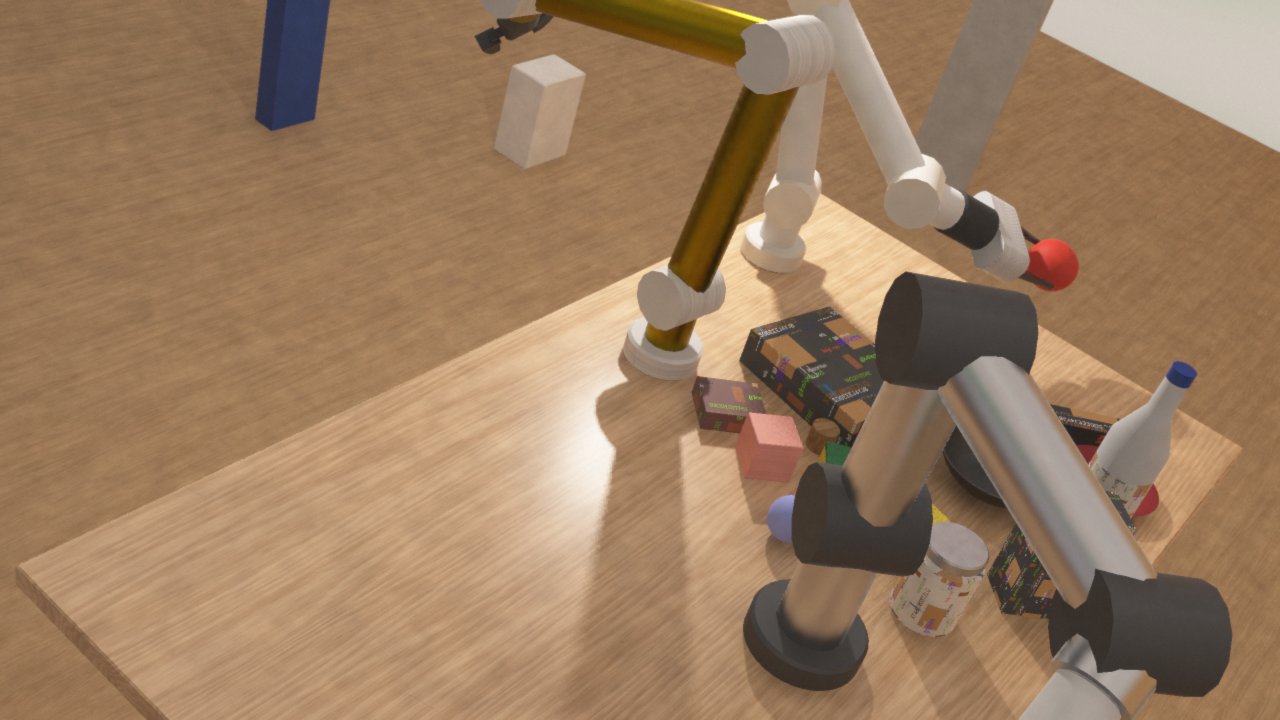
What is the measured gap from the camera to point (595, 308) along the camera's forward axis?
1948 millimetres

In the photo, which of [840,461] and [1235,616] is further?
[1235,616]

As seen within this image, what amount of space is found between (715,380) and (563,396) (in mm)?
208

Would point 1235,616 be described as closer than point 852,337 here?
No

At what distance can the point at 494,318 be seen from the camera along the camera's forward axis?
338.3cm

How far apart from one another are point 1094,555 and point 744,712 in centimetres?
42.5

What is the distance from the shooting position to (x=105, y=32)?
401.2cm

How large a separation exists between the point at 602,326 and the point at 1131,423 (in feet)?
2.31

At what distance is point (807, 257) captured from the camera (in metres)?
2.22

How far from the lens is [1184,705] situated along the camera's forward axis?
2.91 meters

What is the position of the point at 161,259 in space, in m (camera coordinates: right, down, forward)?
(-1.119, -0.235, 3.232)

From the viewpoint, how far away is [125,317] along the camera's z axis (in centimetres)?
303.6

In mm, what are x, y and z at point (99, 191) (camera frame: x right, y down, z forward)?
(-1323, -412, 3384)

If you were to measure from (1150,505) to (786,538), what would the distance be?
0.58m

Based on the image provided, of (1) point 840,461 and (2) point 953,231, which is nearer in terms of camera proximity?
(1) point 840,461

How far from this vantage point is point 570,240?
3.76 m

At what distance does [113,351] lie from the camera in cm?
293.9

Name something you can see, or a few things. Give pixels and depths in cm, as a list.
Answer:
- cube [768,447]: 170.4 cm
